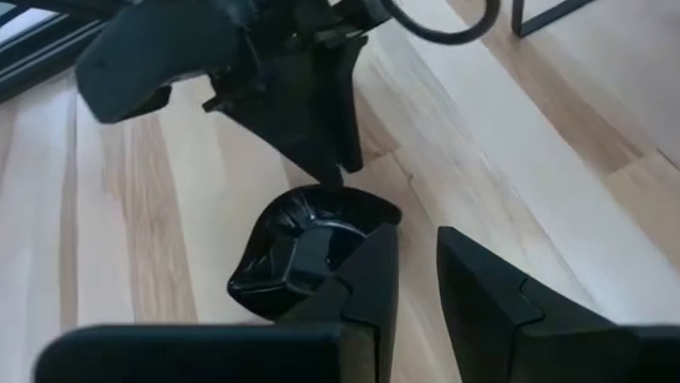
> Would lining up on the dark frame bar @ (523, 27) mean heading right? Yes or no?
Yes
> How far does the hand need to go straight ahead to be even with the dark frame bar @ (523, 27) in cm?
22.0 cm
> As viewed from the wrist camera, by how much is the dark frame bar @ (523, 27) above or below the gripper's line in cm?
Up by 5.1 cm
